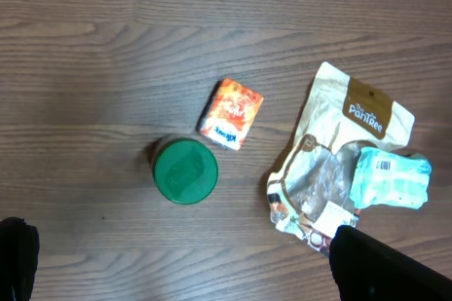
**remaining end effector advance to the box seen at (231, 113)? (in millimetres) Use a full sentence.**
Moving straight along its axis, the tool tip reaches the level of the box seen at (231, 113) after 274mm.

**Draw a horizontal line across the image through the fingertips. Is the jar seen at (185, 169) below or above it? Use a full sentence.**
The jar seen at (185, 169) appears above the fingertips in the image.

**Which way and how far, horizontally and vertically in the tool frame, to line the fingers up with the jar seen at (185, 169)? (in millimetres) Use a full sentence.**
The sideways and vertical offset from the gripper's axis to the jar seen at (185, 169) is 4mm to the right and 107mm down.

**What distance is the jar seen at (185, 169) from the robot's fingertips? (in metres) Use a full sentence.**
The separation between the fingertips and the jar seen at (185, 169) measures 0.223m.

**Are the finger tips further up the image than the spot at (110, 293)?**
Yes.

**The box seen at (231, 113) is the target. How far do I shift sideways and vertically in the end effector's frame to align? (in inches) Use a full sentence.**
In gripper coordinates, pointing the fingers straight at the box seen at (231, 113) calls for a shift of 2.3in to the right and 3.1in down.

